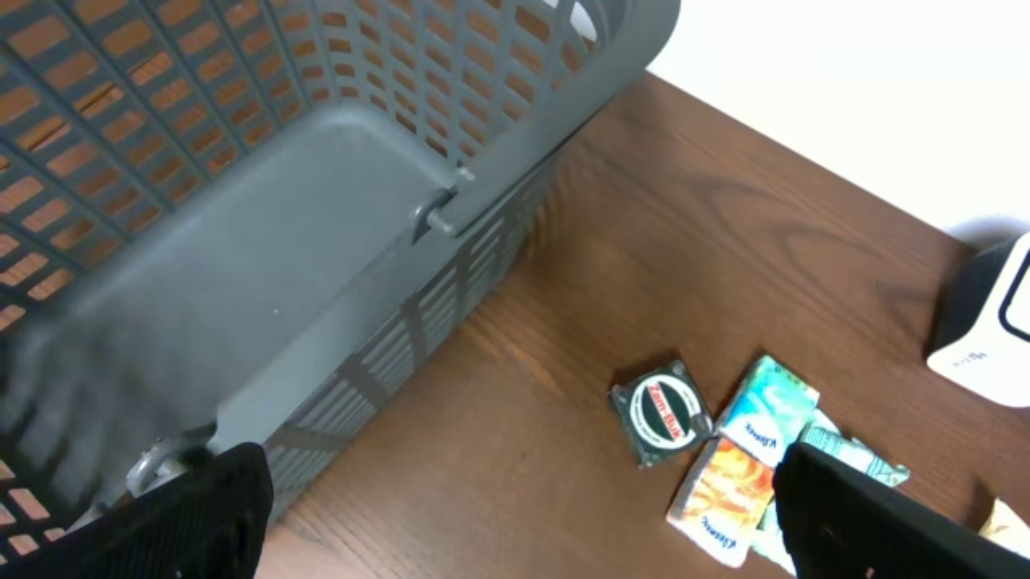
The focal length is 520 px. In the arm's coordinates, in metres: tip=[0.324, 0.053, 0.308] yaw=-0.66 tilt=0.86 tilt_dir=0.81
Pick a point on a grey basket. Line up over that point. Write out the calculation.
Grey basket: at (341, 129)
Going straight down, the gripper lands at: (467, 503)
Gap right in the image ≈ -0.127 m
Gap up in the image ≈ 0.309 m
Image right, in the arm's axes = (cos(yaw), sin(yaw)) = (cos(-0.66), sin(-0.66)) = (0.790, -0.613)
Image up, in the arm's axes = (-sin(yaw), cos(yaw)) = (0.613, 0.790)
Move = gap right × image right + gap up × image up = -0.127 × (0.790, -0.613) + 0.309 × (0.613, 0.790) = (0.089, 0.322) m
New position = tip + move = (0.324, 0.053) + (0.089, 0.322) = (0.413, 0.375) m
Distance to move = √(0.089² + 0.322²) = 0.334 m
Lined up to begin with (within 0.02 m)? 0.334 ≥ 0.02, so no
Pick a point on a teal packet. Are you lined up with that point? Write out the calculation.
Teal packet: at (763, 420)
Going straight down, the gripper lands at: (467, 503)
Gap right in the image ≈ 0.221 m
Gap up in the image ≈ 0.059 m
Image right, in the arm's axes = (cos(yaw), sin(yaw)) = (cos(-0.66), sin(-0.66)) = (0.790, -0.613)
Image up, in the arm's axes = (-sin(yaw), cos(yaw)) = (0.613, 0.790)
Move = gap right × image right + gap up × image up = 0.221 × (0.790, -0.613) + 0.059 × (0.613, 0.790) = (0.211, -0.089) m
New position = tip + move = (0.324, 0.053) + (0.211, -0.089) = (0.535, -0.036) m
Distance to move = √(0.211² + (-0.089)²) = 0.229 m
Lined up (within 0.02 m)? 0.229 ≥ 0.02, so no
